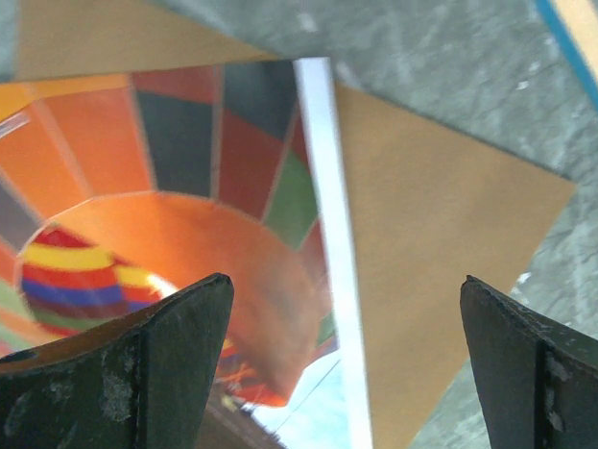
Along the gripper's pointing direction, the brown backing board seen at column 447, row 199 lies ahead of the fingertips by 9.2 centimetres.
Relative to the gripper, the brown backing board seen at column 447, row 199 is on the right.
